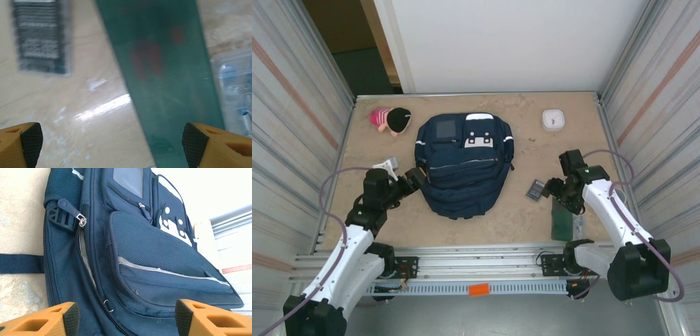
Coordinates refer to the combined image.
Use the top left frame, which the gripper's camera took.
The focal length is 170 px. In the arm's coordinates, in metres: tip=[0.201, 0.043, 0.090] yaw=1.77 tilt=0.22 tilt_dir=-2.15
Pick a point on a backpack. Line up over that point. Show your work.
Backpack: at (234, 91)
Going straight down, the gripper lands at: (126, 82)
Error right in the image ≈ 0.099 m
Error up in the image ≈ -0.005 m
Image right, in the arm's axes = (cos(yaw), sin(yaw)) = (cos(1.77), sin(1.77)) = (-0.198, 0.980)
Image up, in the arm's axes = (-sin(yaw), cos(yaw)) = (-0.980, -0.198)
Move = error right × image right + error up × image up = 0.099 × (-0.198, 0.980) + (-0.005) × (-0.980, -0.198) = (-0.015, 0.098) m
Goal = tip + move = (0.201, 0.043) + (-0.015, 0.098) = (0.186, 0.141) m
Distance to move = √((-0.015)² + 0.098²) = 0.099 m
Lined up already (within 0.02 m)? 0.099 ≥ 0.02, so no
